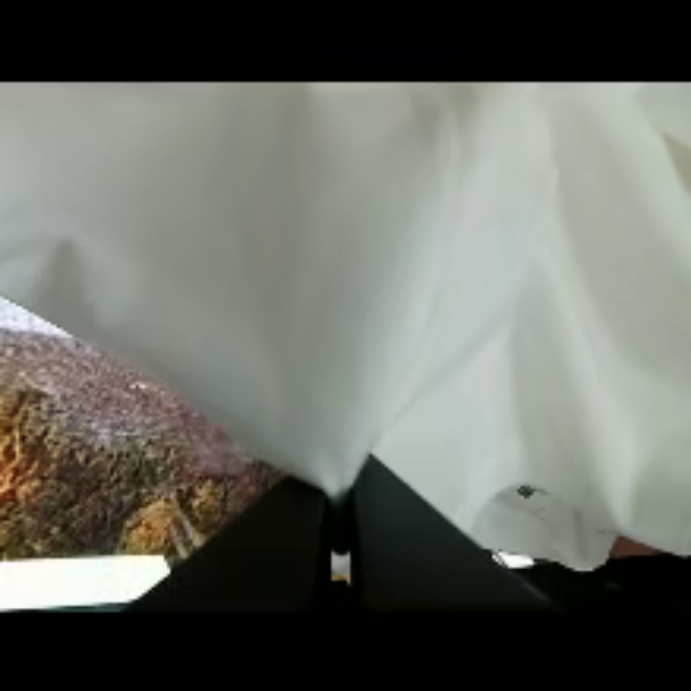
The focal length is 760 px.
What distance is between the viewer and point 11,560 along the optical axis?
247 mm

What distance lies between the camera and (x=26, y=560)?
9.80 inches

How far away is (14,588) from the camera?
25.0 centimetres

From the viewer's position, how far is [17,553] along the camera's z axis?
24.7 centimetres
